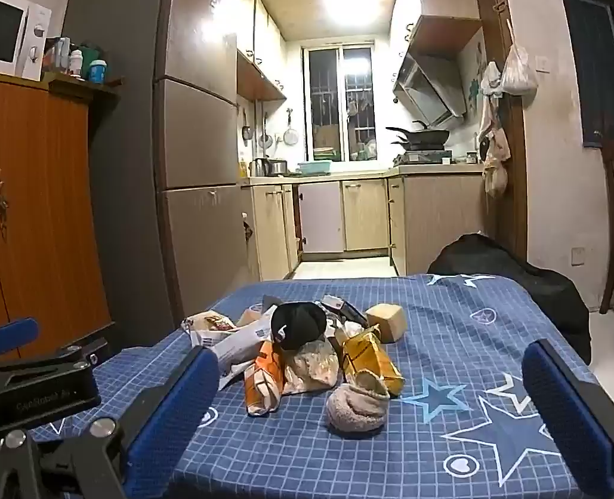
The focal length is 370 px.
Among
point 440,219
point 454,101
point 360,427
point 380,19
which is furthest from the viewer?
point 380,19

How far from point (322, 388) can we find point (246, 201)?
65.37 inches

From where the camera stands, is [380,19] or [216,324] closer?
[216,324]

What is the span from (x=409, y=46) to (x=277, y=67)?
1.50 metres

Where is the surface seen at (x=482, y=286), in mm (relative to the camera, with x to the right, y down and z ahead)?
(316, 68, 608)

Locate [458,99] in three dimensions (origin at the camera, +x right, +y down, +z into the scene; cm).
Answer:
(102.4, -106.0, 224.3)

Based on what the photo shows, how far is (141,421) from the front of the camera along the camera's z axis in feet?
0.26

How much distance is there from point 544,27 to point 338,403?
194.8 centimetres

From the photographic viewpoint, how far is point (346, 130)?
12.280ft

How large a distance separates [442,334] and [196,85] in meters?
1.14

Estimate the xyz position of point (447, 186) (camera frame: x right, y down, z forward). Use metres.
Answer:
(0.724, -0.331, 1.781)

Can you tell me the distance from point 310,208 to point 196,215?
224.8cm

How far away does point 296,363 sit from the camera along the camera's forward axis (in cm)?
38.5

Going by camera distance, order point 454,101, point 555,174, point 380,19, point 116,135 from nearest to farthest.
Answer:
1. point 116,135
2. point 555,174
3. point 454,101
4. point 380,19

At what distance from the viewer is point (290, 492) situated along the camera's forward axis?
0.23 meters

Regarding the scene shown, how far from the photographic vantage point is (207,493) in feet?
0.82

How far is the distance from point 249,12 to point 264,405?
2.74 metres

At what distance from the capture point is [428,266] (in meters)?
1.87

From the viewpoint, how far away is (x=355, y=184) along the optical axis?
329.8 centimetres

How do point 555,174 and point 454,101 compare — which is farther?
point 454,101

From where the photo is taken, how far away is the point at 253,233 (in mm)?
1992

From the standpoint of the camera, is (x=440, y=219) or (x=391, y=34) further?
(x=391, y=34)

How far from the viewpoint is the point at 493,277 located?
668 millimetres
